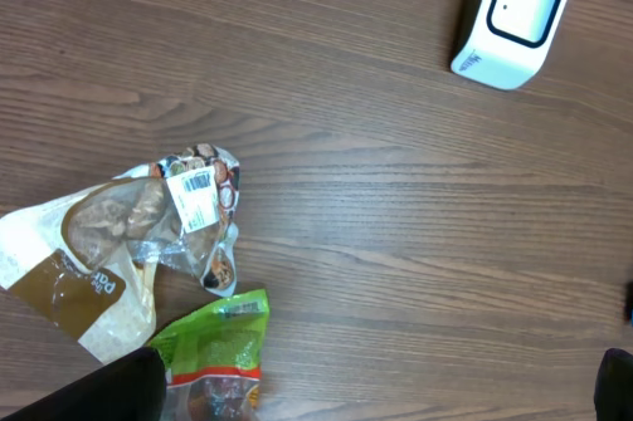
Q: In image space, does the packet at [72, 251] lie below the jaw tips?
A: no
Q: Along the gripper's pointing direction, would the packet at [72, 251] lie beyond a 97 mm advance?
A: yes
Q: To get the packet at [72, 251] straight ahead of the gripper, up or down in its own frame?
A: down
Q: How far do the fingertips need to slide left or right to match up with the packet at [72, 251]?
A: 249 mm to the left
